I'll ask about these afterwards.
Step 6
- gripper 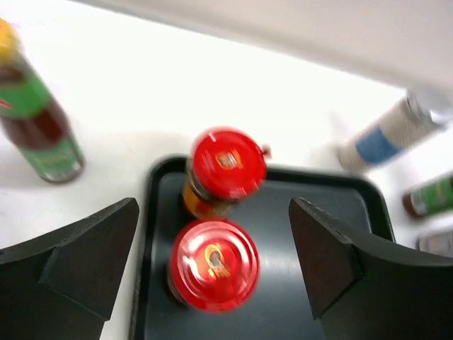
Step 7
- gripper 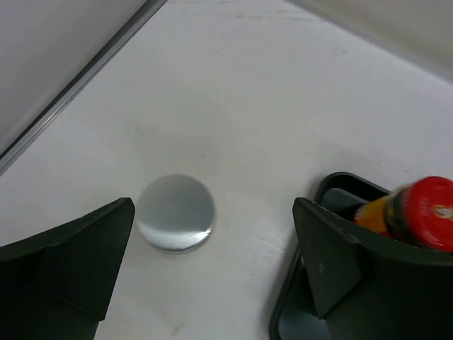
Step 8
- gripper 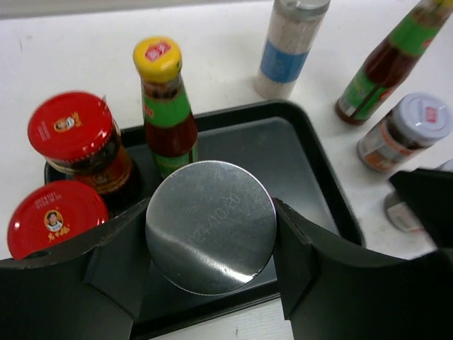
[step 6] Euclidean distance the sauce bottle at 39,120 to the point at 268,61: 0.40 metres.
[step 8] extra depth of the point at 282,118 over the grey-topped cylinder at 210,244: 0.29 metres.
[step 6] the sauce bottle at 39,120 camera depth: 0.23 metres.
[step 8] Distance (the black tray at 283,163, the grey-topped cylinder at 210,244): 0.28 metres.
